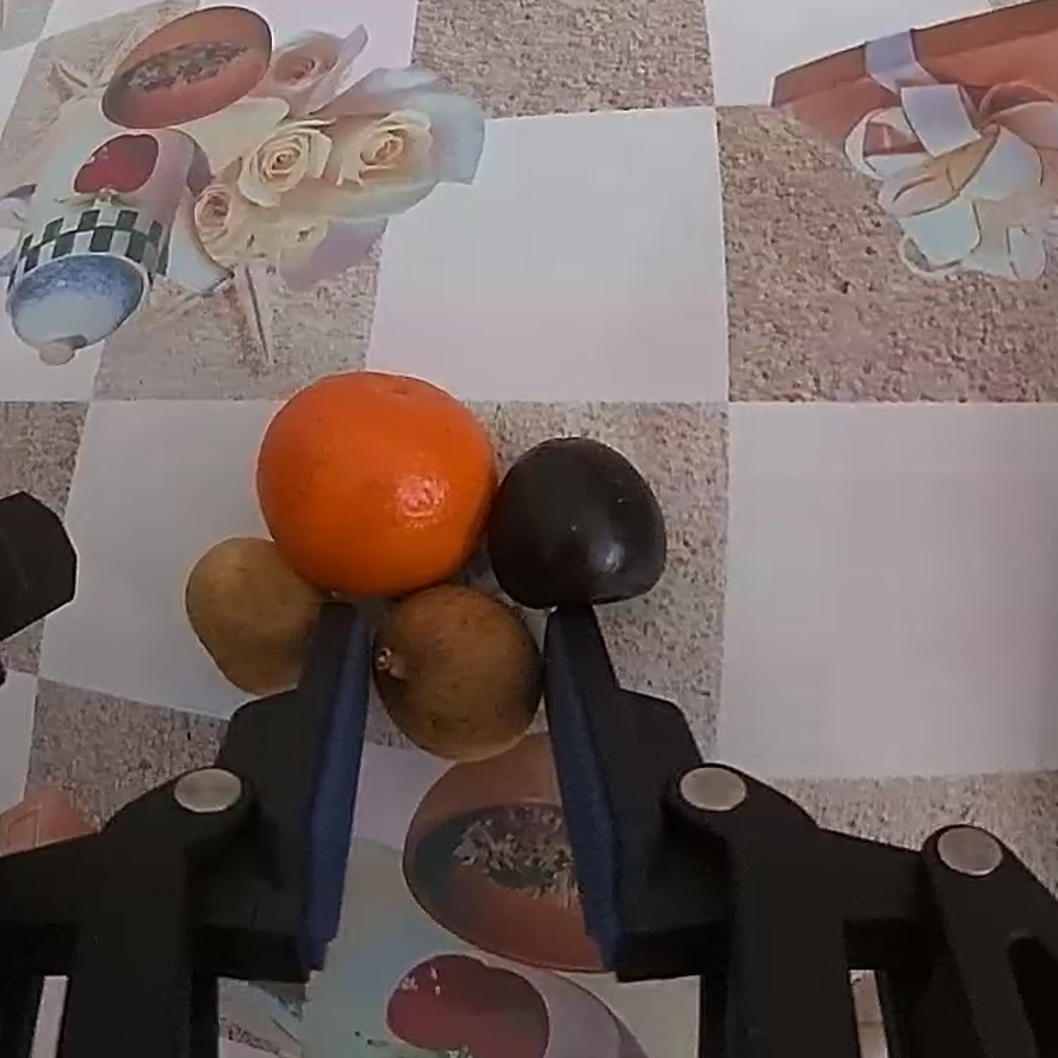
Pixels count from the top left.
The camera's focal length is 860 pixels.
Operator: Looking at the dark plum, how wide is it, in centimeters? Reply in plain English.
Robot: That'd be about 2.5 centimeters.
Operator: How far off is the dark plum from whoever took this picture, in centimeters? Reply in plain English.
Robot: Its depth is about 11.4 centimeters.
